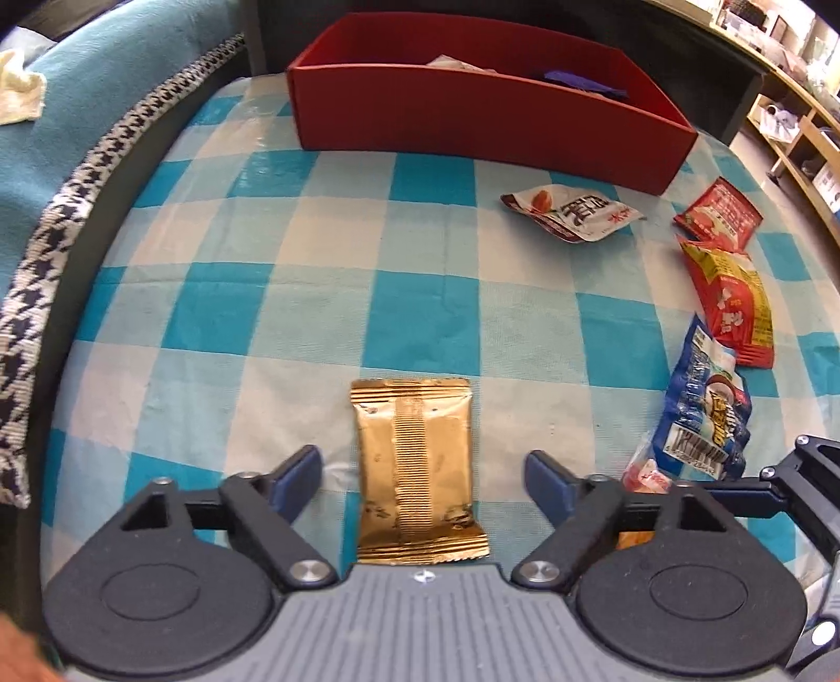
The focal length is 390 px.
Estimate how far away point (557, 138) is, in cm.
22.3
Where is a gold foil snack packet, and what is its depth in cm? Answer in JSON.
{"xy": [420, 467], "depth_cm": 14.8}
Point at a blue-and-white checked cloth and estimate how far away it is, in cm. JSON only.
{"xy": [263, 273], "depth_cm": 19.4}
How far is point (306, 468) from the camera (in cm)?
12.2
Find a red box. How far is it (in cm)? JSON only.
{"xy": [489, 100], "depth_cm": 20.2}
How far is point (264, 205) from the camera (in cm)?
21.6
